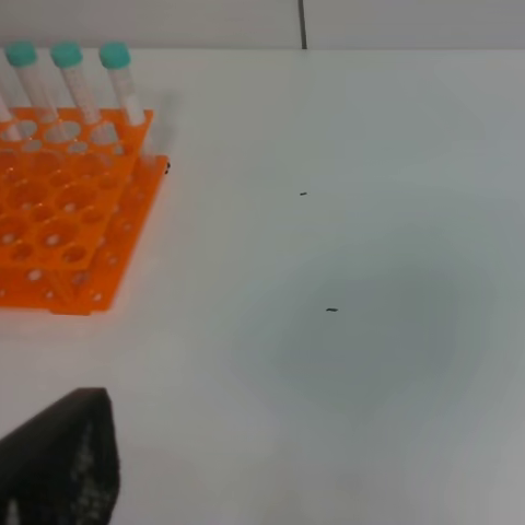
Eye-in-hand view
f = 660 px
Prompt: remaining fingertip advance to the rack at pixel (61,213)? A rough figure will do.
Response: Looks like 0.34 metres.

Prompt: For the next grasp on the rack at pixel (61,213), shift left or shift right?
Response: Easy: left.

